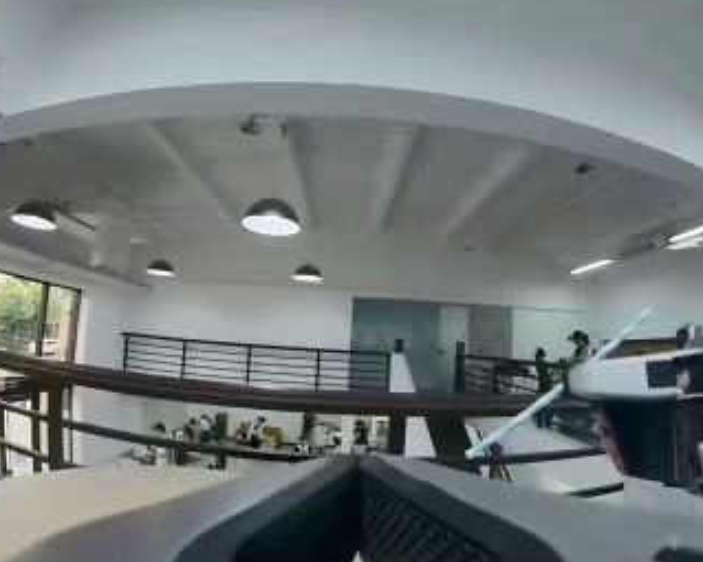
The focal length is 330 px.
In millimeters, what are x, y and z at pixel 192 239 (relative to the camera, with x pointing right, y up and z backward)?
(-3284, 891, -6525)

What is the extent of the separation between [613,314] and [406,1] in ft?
25.269

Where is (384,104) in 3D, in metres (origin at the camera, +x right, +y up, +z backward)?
(0.135, 0.735, -1.297)

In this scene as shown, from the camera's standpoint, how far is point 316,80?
3.941 feet

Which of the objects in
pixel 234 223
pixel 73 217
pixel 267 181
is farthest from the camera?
pixel 234 223

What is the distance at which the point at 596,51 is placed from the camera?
1332 mm

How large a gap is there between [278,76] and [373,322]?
19.163ft

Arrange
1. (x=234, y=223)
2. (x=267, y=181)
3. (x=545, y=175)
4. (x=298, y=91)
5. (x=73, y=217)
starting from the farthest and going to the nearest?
(x=234, y=223) → (x=267, y=181) → (x=545, y=175) → (x=73, y=217) → (x=298, y=91)

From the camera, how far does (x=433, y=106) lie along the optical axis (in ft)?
4.225

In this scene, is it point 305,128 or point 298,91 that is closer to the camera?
point 298,91

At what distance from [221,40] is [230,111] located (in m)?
0.324

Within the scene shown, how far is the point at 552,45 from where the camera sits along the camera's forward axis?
1.314 metres

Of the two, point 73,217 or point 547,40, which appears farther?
point 73,217

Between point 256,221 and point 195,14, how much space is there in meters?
1.706

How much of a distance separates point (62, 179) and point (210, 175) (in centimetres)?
205.4

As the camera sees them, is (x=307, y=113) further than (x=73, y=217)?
No

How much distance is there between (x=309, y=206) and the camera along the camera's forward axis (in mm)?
5826

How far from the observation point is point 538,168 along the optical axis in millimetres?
3907

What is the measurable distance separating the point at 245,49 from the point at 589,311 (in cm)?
828.6

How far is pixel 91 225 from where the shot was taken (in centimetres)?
369.3

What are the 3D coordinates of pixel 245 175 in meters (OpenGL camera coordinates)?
(-1.534, 1.548, -4.636)

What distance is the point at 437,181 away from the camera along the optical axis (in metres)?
4.858

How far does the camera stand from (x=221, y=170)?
14.790 feet
